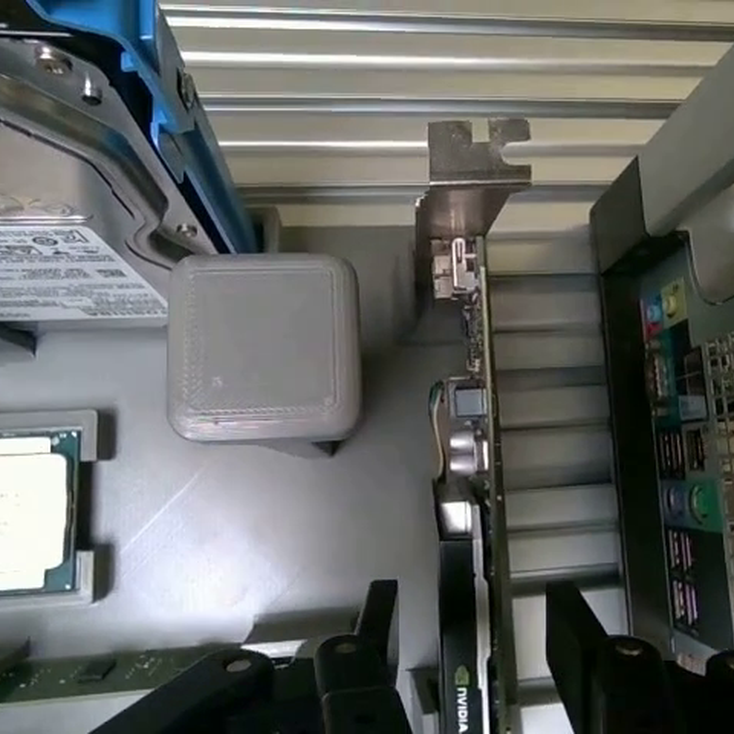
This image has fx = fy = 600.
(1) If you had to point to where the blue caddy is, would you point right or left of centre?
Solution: left
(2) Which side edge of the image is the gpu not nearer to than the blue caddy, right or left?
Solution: left
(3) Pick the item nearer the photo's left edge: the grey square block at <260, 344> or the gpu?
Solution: the grey square block
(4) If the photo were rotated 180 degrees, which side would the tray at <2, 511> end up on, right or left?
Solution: right
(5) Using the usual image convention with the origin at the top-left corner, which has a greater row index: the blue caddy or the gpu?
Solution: the gpu
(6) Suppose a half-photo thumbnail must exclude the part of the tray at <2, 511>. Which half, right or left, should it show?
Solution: right
